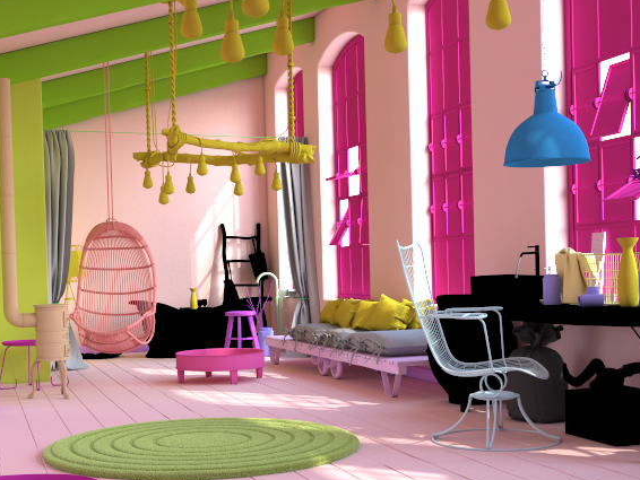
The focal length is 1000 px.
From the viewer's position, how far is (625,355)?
6.65 meters

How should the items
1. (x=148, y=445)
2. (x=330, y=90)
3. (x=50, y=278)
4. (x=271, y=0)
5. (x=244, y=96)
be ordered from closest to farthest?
(x=148, y=445) < (x=271, y=0) < (x=50, y=278) < (x=330, y=90) < (x=244, y=96)

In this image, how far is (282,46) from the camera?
4.69 m

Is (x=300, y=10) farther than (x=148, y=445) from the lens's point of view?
Yes

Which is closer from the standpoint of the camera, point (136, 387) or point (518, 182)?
point (518, 182)

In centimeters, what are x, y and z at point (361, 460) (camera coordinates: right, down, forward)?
(23, 123, 554)

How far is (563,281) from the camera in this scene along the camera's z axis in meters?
6.47

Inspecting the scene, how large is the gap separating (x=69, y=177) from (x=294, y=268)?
2957 millimetres

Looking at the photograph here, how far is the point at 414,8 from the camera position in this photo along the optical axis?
9.83 metres

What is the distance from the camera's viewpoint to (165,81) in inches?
540

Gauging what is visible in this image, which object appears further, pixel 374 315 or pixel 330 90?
pixel 330 90

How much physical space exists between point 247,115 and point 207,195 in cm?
128

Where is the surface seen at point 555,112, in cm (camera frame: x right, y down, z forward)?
(144, -78, 632)

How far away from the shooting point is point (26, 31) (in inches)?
288

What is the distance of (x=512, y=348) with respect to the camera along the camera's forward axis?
7667mm

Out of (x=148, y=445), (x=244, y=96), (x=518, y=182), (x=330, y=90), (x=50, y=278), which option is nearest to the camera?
(x=148, y=445)

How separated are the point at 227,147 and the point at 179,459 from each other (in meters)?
4.33

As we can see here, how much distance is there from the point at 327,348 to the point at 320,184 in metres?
3.11

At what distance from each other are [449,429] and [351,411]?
1.41m

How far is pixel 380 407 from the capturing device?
7676 mm

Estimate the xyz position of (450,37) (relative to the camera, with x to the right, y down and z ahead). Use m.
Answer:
(1.19, -1.85, 9.43)

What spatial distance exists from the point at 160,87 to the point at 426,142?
514 cm

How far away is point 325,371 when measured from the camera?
9.97 metres
